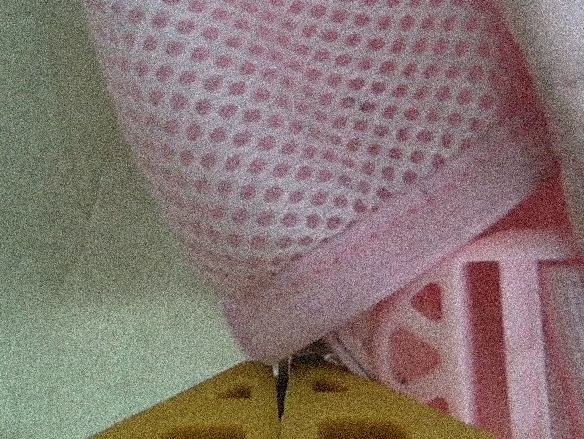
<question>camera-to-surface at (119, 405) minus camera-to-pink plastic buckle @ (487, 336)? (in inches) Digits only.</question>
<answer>2.4</answer>
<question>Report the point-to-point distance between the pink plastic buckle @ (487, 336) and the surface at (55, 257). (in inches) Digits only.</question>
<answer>3.7</answer>
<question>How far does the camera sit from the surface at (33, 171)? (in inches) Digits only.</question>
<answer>4.9</answer>
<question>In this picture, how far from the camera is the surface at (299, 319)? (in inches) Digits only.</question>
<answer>3.0</answer>
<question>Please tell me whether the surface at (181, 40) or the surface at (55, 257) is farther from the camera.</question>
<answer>surface at (55, 257)</answer>
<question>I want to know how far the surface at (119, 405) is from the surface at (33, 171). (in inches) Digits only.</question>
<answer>2.3</answer>
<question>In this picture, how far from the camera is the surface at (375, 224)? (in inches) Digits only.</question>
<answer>2.9</answer>
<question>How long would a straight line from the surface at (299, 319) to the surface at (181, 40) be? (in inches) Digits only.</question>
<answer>1.5</answer>
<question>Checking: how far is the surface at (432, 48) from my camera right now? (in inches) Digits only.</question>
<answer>2.7</answer>
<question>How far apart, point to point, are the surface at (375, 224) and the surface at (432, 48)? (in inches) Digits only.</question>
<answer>0.9</answer>
